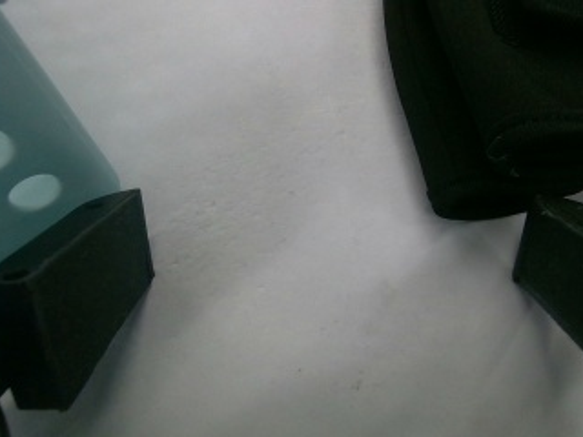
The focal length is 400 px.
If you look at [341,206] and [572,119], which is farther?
[341,206]

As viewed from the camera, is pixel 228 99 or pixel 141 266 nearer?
pixel 141 266

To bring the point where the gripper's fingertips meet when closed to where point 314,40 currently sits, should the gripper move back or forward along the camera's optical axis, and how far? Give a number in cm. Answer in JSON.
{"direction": "forward", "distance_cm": 1.9}

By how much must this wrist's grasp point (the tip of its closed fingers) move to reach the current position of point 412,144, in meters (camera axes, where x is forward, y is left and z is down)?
(0.002, -0.021, -0.023)

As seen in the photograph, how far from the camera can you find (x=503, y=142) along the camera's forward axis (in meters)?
0.074

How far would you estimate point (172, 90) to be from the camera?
122 millimetres

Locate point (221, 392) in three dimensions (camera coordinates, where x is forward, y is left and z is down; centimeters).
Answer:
(8.7, 1.5, 3.8)

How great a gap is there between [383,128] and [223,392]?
8.2 cm

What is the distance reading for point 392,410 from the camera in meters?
0.085

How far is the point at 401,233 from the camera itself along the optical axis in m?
0.102

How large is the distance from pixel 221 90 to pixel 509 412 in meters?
0.114

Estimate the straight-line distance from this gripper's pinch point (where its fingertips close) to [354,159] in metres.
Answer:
0.019

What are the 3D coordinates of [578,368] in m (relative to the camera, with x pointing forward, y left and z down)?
(0.088, -0.066, 0.035)

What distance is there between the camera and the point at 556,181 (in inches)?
3.19

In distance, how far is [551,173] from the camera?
0.080 metres

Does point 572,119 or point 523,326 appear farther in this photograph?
point 523,326

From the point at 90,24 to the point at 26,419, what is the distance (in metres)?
0.118

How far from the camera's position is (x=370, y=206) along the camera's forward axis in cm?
10.5

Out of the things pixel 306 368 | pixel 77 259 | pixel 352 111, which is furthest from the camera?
pixel 352 111

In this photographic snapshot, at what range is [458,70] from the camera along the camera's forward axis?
0.087 meters

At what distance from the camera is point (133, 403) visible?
8.6 centimetres

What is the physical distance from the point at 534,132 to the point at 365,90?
0.195ft

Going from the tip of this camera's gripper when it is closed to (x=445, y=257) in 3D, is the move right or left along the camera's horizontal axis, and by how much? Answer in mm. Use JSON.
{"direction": "right", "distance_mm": 25}

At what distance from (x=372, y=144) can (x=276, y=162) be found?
2.8 cm

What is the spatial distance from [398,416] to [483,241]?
0.159 feet

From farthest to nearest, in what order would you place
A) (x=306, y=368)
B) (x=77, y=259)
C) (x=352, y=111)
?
(x=352, y=111) → (x=306, y=368) → (x=77, y=259)

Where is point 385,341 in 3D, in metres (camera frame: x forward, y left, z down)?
(0.091, -0.022, 0.029)
